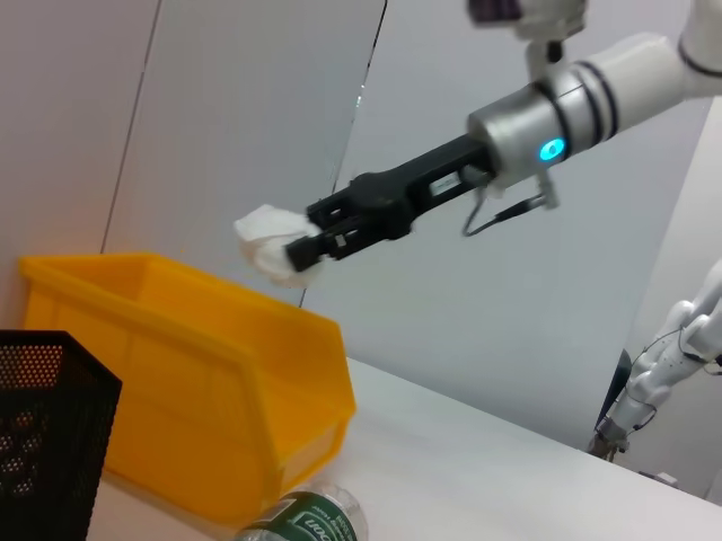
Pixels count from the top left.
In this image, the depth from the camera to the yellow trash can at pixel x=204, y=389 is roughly 433 millimetres.
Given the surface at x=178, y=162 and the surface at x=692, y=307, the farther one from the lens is the surface at x=692, y=307.
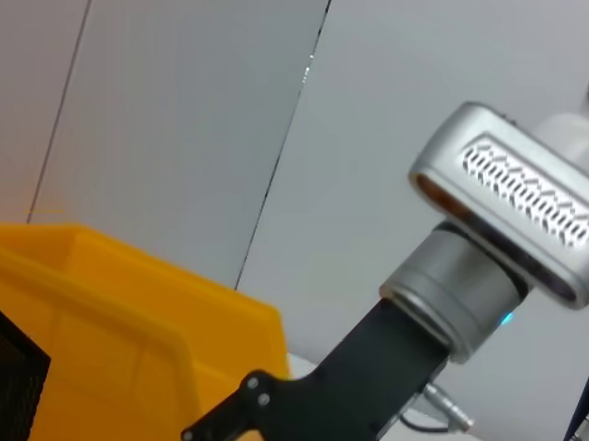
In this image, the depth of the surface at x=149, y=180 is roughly 680 millimetres.
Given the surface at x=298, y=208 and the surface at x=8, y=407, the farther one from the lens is the surface at x=298, y=208.
